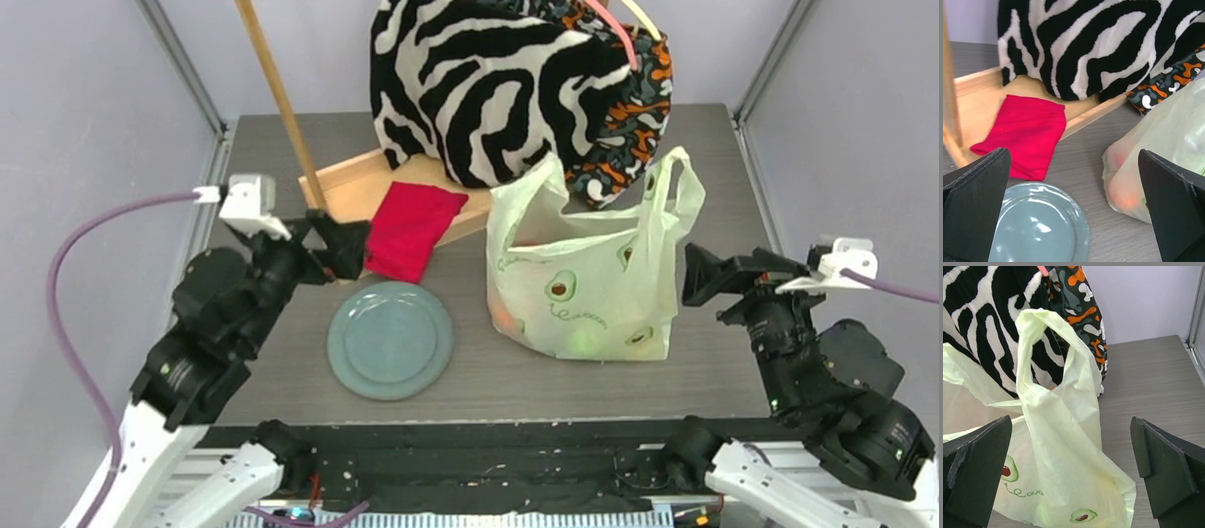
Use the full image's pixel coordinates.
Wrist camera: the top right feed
How far must the end effector move forward until its tips are level with the fruits at (x=1124, y=195)?
A. 0.098 meters
B. 0.052 meters
A.
Left or right of the gripper: the fruits at (x=1124, y=195)?
A. right
B. left
A.
